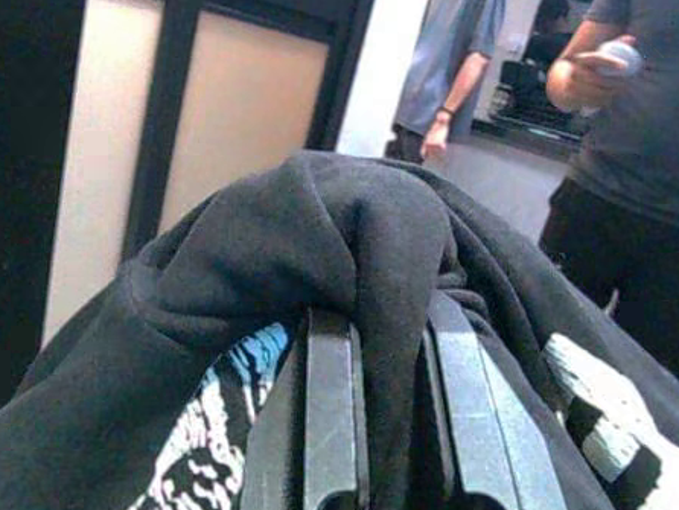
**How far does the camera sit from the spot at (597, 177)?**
116.3 cm

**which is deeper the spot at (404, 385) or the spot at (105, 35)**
the spot at (105, 35)

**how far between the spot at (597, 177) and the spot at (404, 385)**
118.9 cm

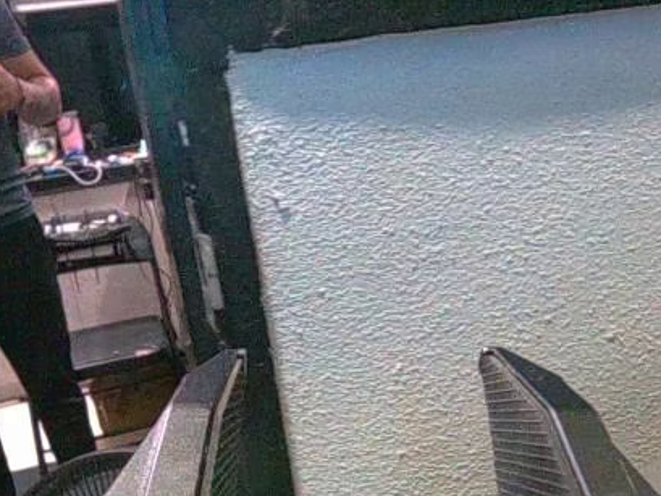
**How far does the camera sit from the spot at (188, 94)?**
29.3 cm

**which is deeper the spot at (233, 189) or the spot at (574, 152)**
the spot at (574, 152)

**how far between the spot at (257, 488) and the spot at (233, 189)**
17.2 cm

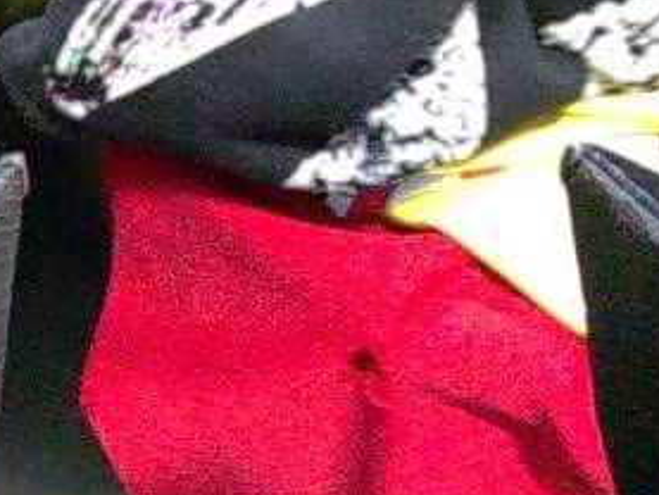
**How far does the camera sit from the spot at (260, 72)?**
20.0 cm

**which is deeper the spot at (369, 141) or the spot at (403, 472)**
the spot at (403, 472)

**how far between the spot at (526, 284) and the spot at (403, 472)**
6.2 cm

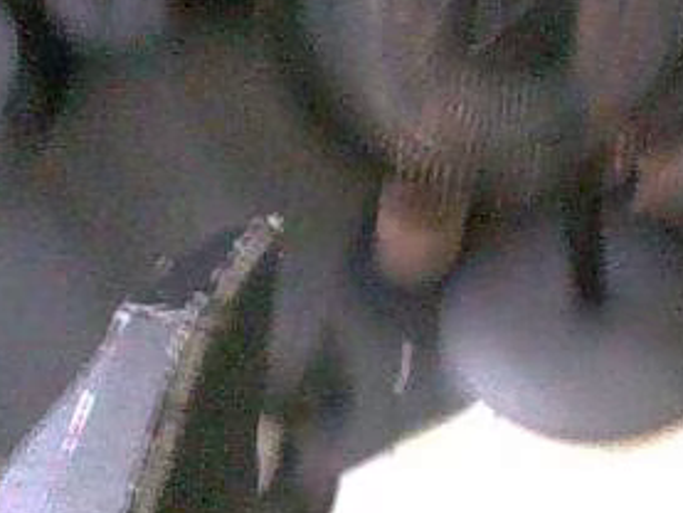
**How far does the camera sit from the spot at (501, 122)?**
78.0 cm

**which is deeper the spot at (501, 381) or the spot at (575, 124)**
the spot at (501, 381)

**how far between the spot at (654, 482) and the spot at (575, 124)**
36.7 cm

